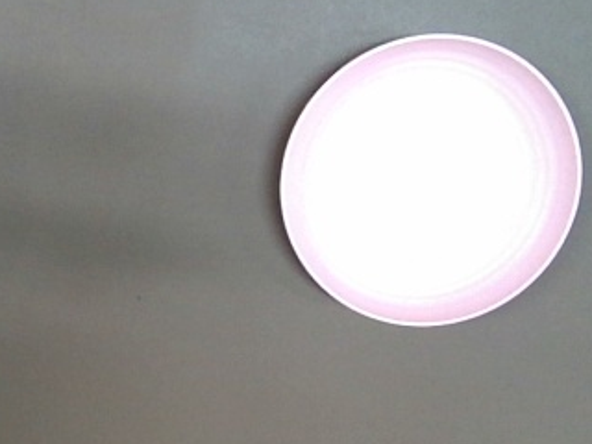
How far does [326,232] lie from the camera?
50.8cm

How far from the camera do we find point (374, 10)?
494 mm

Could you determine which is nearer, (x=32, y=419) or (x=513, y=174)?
(x=513, y=174)

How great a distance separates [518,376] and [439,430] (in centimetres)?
7.1

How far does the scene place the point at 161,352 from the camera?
53.6cm

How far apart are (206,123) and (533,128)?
0.22 metres

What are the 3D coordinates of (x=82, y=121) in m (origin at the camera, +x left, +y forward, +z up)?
(0.152, 0.498, 0.072)

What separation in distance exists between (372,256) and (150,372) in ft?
0.62

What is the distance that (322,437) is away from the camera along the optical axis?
55.6cm

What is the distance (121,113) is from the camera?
1.633 ft

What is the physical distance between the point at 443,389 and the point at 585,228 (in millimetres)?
152

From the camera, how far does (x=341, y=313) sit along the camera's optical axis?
0.54 meters

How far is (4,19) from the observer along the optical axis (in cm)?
48.0

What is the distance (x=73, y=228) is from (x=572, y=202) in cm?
34.6

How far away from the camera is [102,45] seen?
487 mm

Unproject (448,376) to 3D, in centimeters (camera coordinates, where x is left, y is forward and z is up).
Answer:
(-11.1, 55.0, -11.5)

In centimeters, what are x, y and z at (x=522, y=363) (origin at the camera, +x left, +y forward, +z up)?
(-16.4, 55.0, -10.5)

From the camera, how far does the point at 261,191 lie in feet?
1.69

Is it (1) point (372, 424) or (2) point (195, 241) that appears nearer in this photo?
(2) point (195, 241)

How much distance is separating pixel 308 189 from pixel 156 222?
0.11 metres

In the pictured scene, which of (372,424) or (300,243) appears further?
(372,424)
